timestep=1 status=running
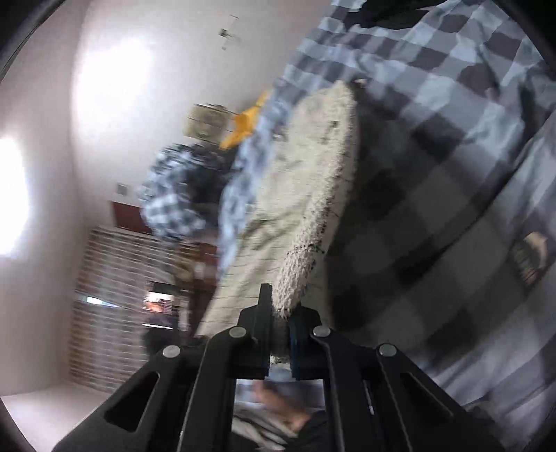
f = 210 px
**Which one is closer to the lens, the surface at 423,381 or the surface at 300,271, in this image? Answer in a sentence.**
The surface at 423,381 is closer to the camera.

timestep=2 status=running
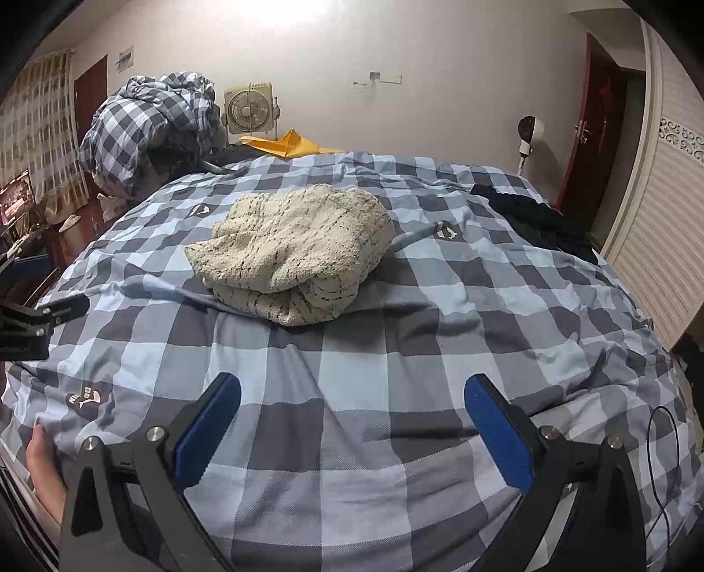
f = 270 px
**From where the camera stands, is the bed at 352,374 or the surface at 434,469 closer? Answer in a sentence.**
The surface at 434,469 is closest.

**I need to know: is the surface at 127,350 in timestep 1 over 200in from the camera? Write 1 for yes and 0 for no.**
0

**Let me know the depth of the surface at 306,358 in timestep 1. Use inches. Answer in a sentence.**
The camera is 2.6in from the surface at 306,358 in timestep 1.

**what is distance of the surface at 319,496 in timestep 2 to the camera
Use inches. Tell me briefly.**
5.9in from the camera.

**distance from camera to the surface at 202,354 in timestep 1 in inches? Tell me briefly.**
2.6in, roughly.

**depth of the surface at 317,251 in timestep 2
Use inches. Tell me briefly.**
Roughly 8.9in from the viewpoint.

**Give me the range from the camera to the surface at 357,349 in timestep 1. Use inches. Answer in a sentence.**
That's 2.7in.

